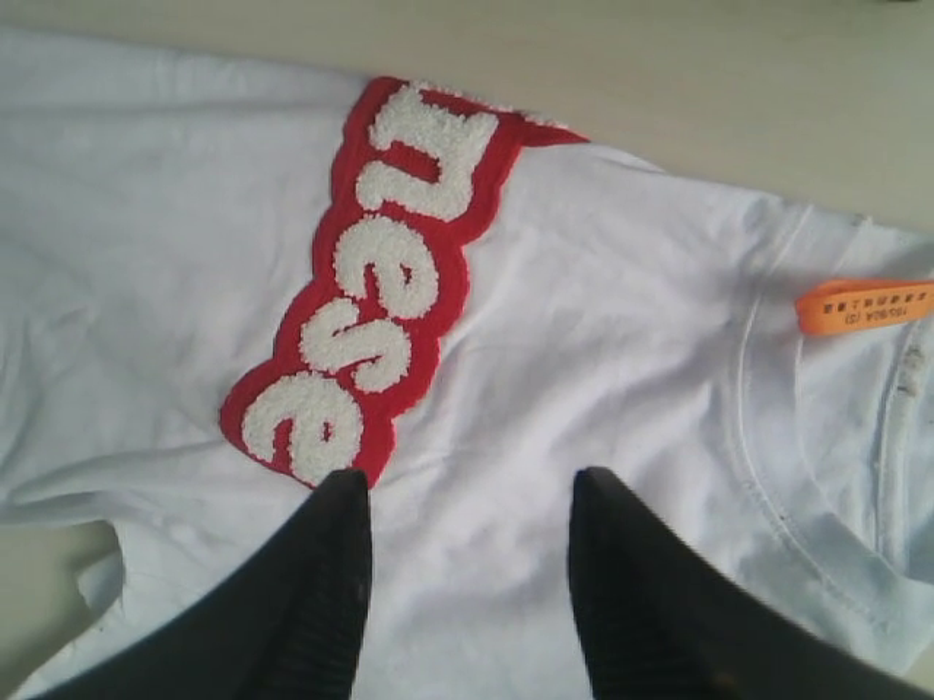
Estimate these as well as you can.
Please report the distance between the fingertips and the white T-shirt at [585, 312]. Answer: 14.8 centimetres
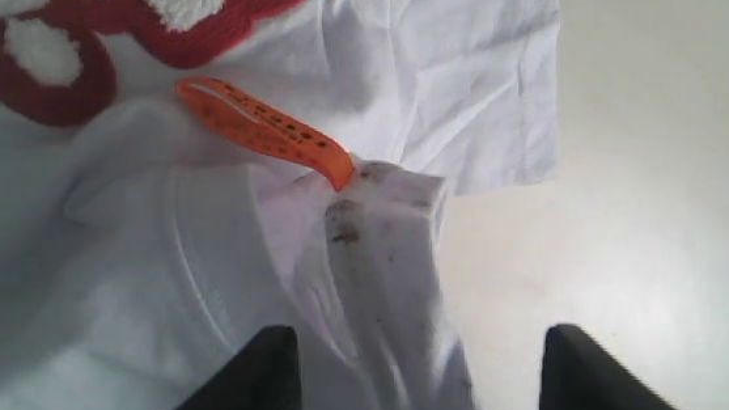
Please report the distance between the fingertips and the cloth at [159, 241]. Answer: 7.4 centimetres
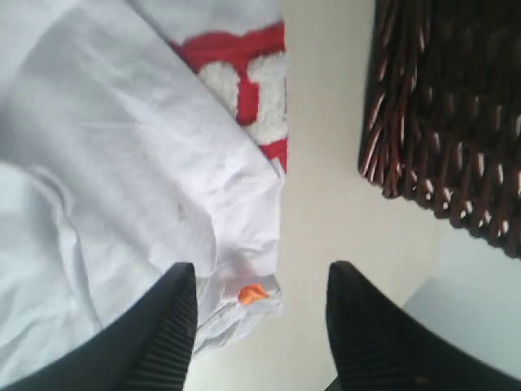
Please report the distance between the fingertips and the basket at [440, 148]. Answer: 21.4 centimetres
